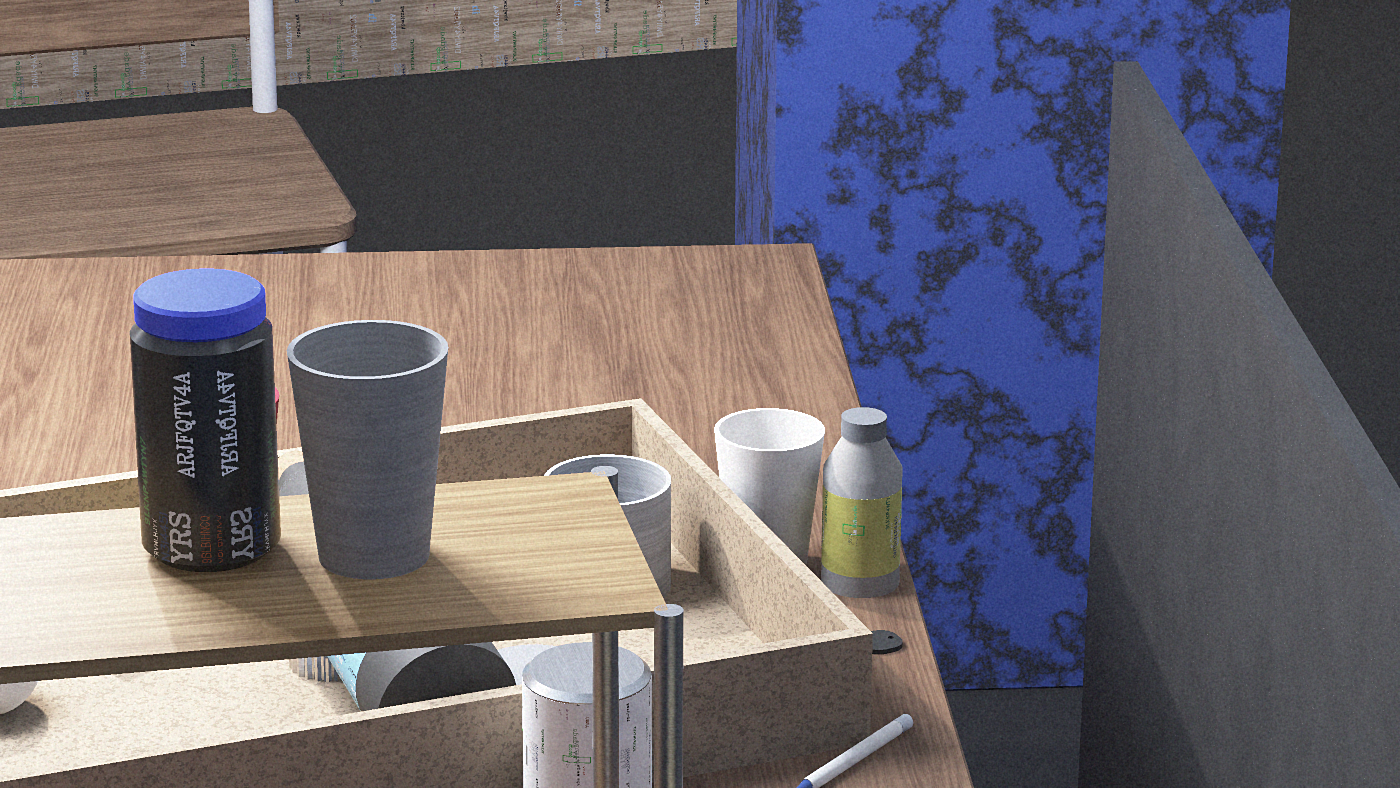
Operator: Work out whether the bottle at column 861, row 509 or the jar at column 205, row 420 is the more distant one. Reply in plain English.
Robot: My answer is the bottle.
Operator: How far is the cup at column 774, row 468 located from the bottle at column 861, row 509? Measure in centimeters. Reply in plain English.
Robot: The distance is about 6 centimeters.
Operator: Could you estimate how far the cup at column 774, row 468 is from the camera? Measure in centimeters. Reply in plain English.
Robot: Estimated at 244 centimeters.
Operator: Please tell me the depth of the point at column 1065, row 529 as seen from the camera. Measure in centimeters. Reply in plain English.
Robot: Close to 385 centimeters.
Operator: Distance, the point at column 842, row 638 to the point at column 1065, row 529? Measure in centimeters. Reply in plain English.
Robot: About 165 centimeters, straight-line.
Operator: Does the camera see the point at column 690, row 407 at a greater distance than the point at column 858, row 732? Return a boolean.
Robot: true
Operator: Estimate the distance between the camera and the point at column 281, row 721. Measure in centimeters. Reply in plain English.
Robot: Estimated at 229 centimeters.
Operator: Tell me the distance from the viewpoint to the point at column 103, row 721. Measure in centimeters. Reply in plain English.
Robot: Somewhere near 228 centimeters.
